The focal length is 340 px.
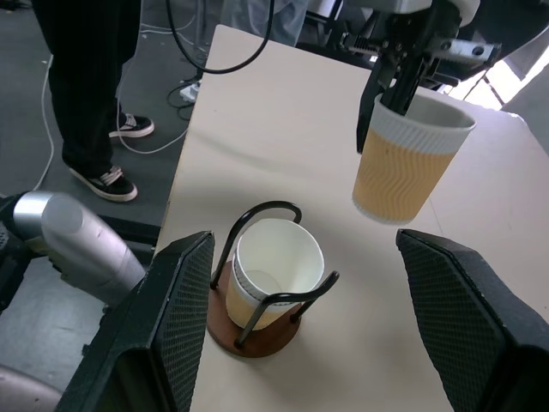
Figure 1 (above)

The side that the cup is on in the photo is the right.
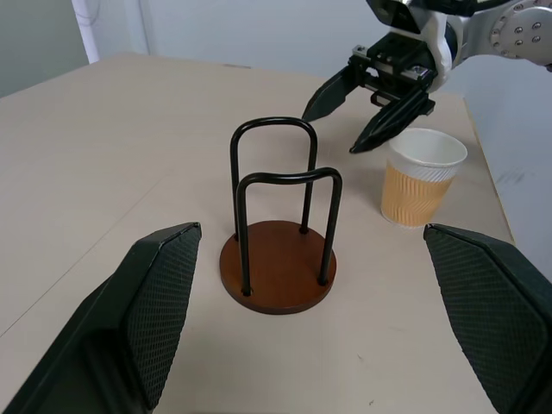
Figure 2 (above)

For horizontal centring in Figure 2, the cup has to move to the left.
